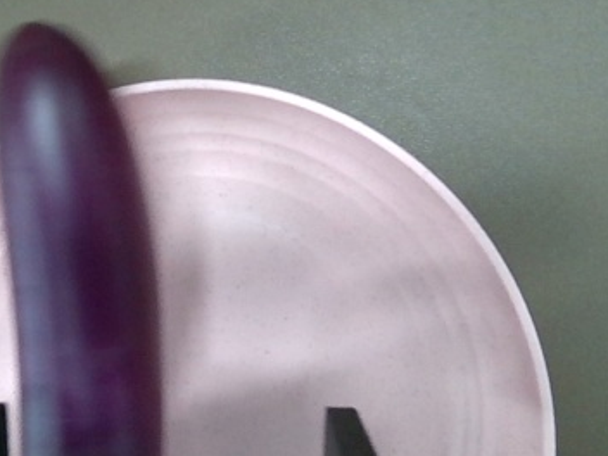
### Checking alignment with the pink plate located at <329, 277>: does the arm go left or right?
Right.

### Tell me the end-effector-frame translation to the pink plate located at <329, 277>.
Right: 4.6 centimeters, up: 2.9 centimeters and forward: 3.7 centimeters.

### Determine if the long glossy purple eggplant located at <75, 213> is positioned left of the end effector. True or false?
True.

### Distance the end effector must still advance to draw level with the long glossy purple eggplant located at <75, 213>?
Approx. 1.1 centimeters.

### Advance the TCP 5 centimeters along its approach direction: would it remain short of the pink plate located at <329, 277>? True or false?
False.

